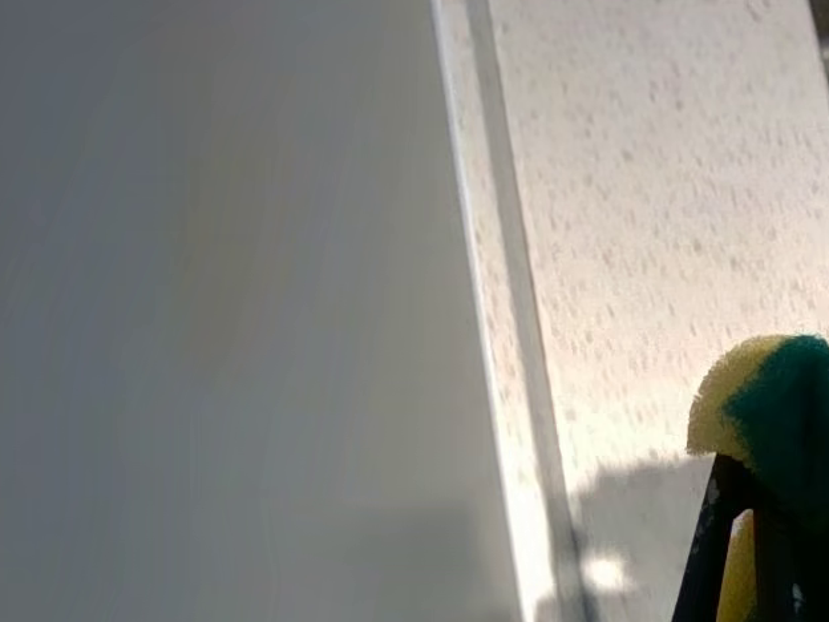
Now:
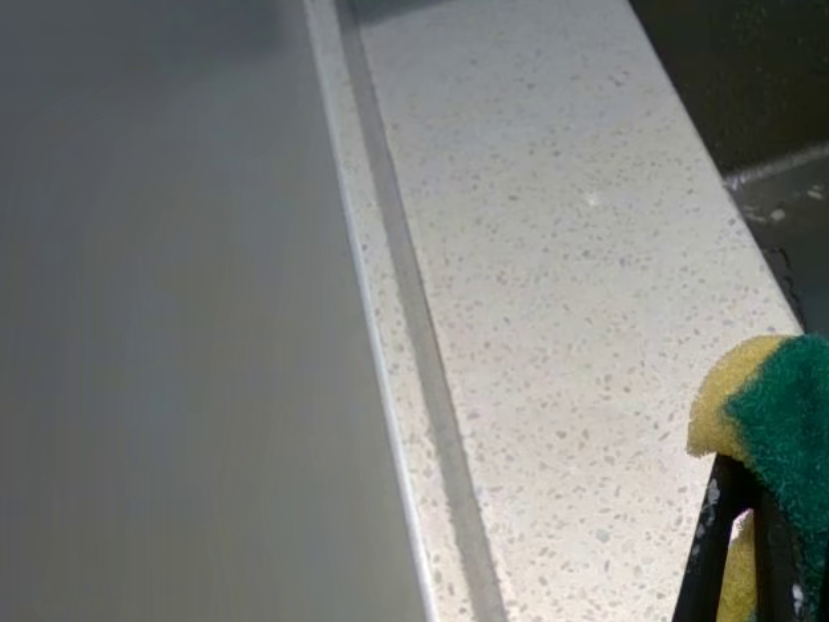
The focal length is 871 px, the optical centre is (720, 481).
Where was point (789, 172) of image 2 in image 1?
out of view
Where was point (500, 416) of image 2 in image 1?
[594, 408]
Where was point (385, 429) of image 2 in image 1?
[493, 448]
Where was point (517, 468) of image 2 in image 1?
[606, 469]
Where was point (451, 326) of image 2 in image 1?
[552, 291]
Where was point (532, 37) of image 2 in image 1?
out of view
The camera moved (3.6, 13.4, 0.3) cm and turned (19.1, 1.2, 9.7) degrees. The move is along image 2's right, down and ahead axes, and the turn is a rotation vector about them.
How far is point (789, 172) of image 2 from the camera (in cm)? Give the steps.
In image 1: out of view, so can't triangulate
Depth: about 69.9 cm
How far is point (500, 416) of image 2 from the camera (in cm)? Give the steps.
In image 1: (594, 408)
Lens distortion: small
Without the rotation = (594, 408) rotated by (-19.1, -1.2, -9.7) degrees = (585, 727)
Disparity in y = 727 - 416 = 311 px
Pixels from centre = 727 - 481 = 246 px
Depth = (focal length * move down - pixels from centre * move ahead) / disparity = (871 * 13.4 - 246 * 0.3) / 311 = (11671.4 - 73.8) / 311 = 11597.6 / 311 = 37.3 cm
